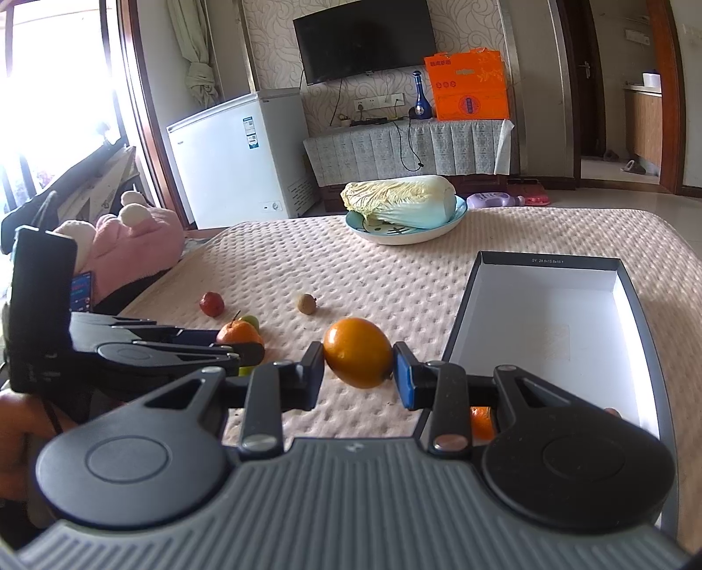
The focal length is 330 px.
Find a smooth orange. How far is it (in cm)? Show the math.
Position in the image: (356, 349)
Edges: (331, 325), (385, 379)
Span in pixels = √((385 - 331)² + (379 - 325)²) = 76 px
True span ≈ 3.2 cm
Distance from the camera = focal length × true span / span in pixels = 330 × 3.2 / 76 = 13.9 cm
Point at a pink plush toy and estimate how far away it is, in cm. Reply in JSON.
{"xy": [132, 246], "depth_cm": 48.6}
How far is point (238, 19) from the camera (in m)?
1.79
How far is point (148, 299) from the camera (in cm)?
48.6
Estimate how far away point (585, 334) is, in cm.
24.6
